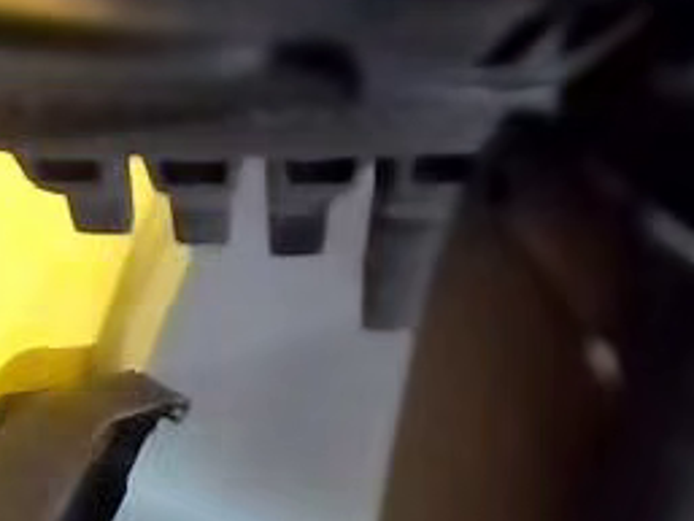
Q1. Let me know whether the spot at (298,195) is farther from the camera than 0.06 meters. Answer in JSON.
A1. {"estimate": true}

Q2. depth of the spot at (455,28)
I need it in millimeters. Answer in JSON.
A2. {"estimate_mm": 54}

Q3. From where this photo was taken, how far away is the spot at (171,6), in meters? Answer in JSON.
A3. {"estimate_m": 0.050}

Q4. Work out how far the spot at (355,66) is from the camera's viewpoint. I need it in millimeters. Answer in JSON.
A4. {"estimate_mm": 57}

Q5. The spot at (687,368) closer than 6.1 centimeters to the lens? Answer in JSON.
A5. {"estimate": true}

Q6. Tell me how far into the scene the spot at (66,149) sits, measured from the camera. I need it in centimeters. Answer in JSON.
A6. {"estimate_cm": 8.6}

